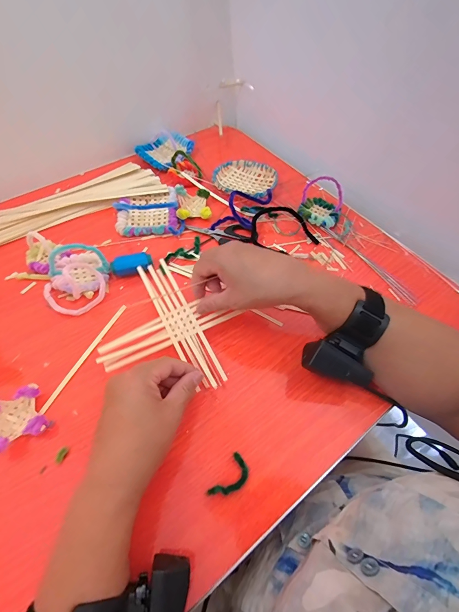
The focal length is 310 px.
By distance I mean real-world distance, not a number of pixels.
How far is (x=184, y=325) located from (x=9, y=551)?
0.829ft

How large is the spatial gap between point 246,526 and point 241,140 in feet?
2.092

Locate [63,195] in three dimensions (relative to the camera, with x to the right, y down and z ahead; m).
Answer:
(-0.277, -0.184, 0.515)

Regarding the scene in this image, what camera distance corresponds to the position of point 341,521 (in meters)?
0.243

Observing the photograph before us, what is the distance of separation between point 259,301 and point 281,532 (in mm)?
231

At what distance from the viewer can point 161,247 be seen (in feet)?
1.532

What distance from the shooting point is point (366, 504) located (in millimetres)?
239

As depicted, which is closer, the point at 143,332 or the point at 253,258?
the point at 253,258

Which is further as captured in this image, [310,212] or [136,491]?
[310,212]

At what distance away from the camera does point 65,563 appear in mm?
204

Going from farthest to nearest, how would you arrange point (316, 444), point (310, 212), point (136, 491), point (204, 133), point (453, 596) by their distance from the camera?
point (204, 133) > point (310, 212) > point (316, 444) > point (136, 491) > point (453, 596)

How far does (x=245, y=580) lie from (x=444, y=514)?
207mm

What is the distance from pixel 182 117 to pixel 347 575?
2.384 ft

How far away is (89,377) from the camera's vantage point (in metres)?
0.347

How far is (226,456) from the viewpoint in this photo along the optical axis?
1.022 feet

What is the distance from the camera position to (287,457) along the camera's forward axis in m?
0.313

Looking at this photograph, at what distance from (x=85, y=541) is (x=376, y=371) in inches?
11.37

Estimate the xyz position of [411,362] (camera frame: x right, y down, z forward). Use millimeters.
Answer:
(180, 55, 305)

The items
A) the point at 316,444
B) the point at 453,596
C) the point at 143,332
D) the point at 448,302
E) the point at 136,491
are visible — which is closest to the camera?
the point at 453,596

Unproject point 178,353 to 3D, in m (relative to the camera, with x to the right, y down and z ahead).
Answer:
(-0.057, 0.054, 0.345)

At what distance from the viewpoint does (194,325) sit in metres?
0.361

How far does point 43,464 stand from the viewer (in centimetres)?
30.3

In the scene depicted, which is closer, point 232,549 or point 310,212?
point 232,549
